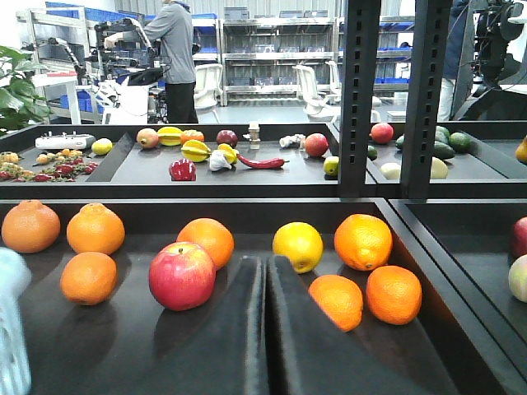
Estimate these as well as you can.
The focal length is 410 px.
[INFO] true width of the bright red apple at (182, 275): 9.0 centimeters
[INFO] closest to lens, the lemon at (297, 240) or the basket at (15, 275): the basket
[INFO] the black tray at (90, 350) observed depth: 51.5 centimeters
